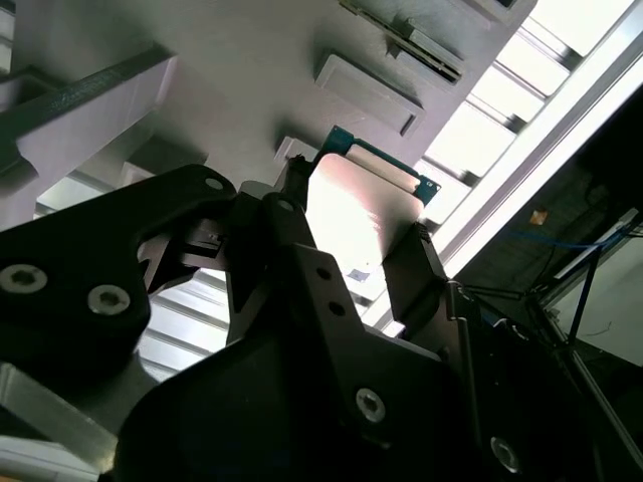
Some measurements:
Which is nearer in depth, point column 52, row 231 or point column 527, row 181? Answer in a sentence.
Of point column 52, row 231 and point column 527, row 181, the camera is closer to point column 52, row 231.
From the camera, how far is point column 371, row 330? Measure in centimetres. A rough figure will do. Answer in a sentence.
In this image, the depth of point column 371, row 330 is roughly 9 centimeters.
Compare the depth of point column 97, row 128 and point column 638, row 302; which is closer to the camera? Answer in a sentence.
Weighing point column 97, row 128 against point column 638, row 302 for camera distance, the nearer is point column 97, row 128.
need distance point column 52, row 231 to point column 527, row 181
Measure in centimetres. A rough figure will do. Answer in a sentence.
The Euclidean distance from point column 52, row 231 to point column 527, row 181 measures 25 centimeters.
